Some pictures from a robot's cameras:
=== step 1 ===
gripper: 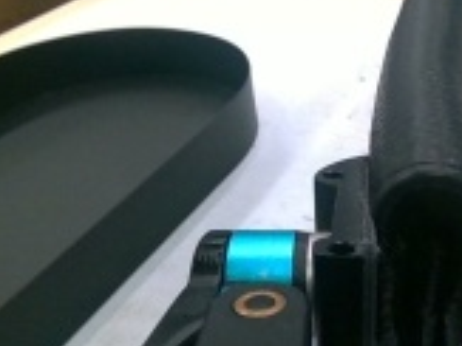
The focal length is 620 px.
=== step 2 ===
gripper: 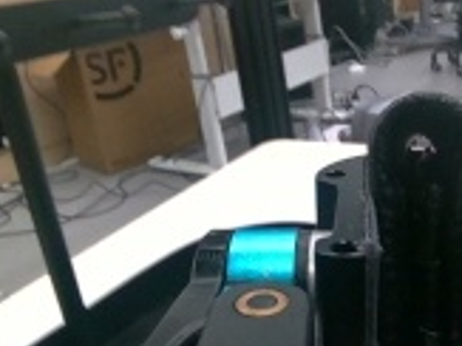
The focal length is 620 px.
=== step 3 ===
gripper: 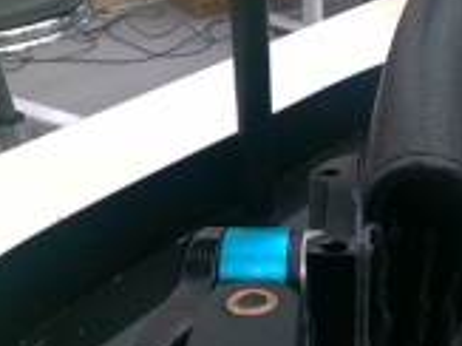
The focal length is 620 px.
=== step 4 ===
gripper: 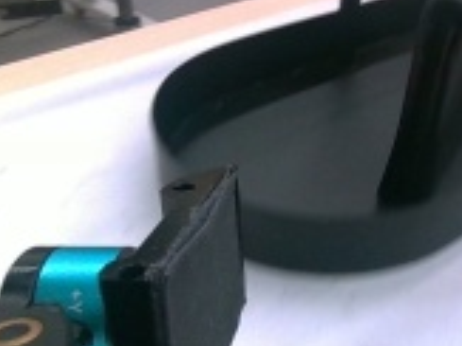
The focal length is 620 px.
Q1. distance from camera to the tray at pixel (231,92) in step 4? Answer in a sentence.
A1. The camera is 33.5 cm from the tray at pixel (231,92) in step 4.

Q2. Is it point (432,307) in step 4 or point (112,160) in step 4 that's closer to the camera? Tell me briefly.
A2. Going with point (432,307) in step 4.

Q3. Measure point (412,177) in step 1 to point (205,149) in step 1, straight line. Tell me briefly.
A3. Somewhere around 18.5 cm.

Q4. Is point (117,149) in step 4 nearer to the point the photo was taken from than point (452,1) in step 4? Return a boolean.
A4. False

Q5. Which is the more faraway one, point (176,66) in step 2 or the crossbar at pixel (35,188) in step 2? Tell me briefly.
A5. point (176,66) in step 2

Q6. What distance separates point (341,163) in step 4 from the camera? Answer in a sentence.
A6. That's 29.1 cm.

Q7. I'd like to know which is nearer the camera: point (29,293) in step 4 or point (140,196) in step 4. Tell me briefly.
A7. Point (29,293) in step 4, by the look of it.

